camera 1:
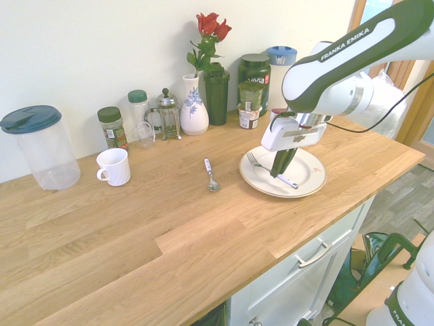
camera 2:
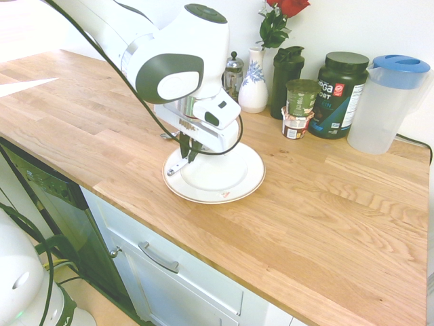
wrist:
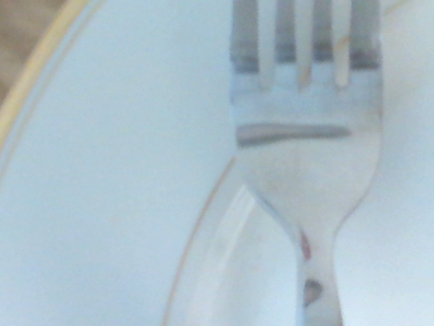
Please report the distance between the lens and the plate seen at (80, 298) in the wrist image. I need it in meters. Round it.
The plate seen at (80, 298) in the wrist image sits about 0.17 m away.
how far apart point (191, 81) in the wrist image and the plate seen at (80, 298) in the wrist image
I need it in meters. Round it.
They're about 0.04 m apart.
